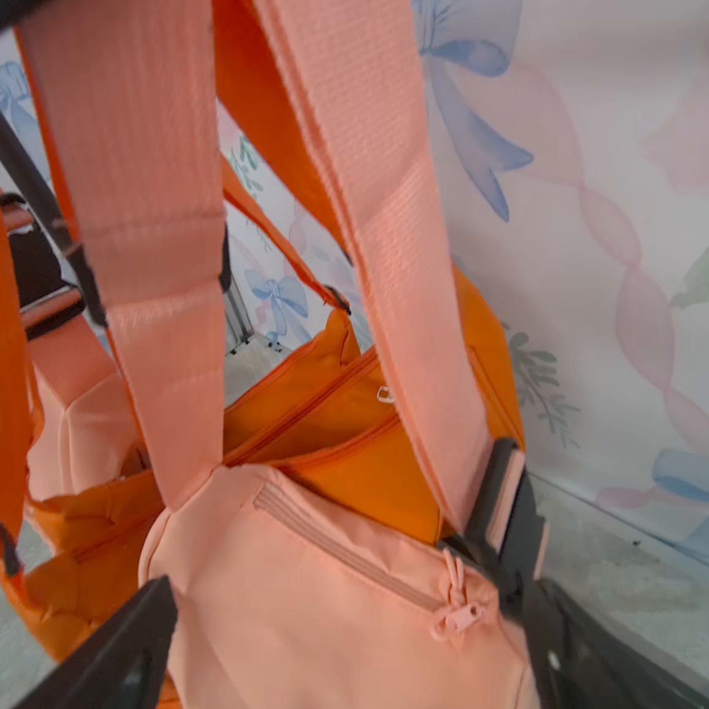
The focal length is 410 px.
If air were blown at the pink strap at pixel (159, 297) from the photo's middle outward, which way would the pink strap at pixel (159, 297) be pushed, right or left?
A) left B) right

A) left

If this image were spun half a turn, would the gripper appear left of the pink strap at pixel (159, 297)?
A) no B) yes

B) yes

